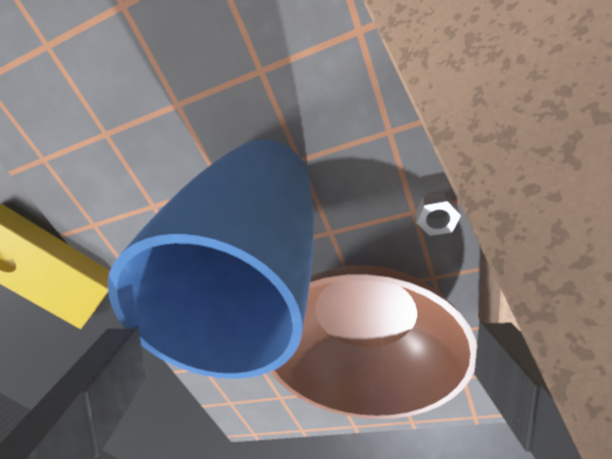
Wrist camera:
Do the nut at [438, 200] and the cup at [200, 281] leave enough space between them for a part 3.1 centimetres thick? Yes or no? yes
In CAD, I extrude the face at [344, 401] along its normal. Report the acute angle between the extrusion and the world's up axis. 69°
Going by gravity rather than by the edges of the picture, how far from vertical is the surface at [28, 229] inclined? 0°
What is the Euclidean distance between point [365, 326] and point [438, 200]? 8.8 centimetres
